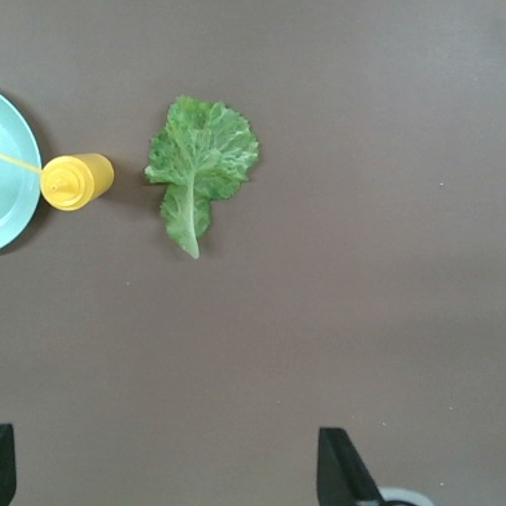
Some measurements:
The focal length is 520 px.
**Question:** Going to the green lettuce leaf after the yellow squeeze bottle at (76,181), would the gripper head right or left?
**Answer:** right

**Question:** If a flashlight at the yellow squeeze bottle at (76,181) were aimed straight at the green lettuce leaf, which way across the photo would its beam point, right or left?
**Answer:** right

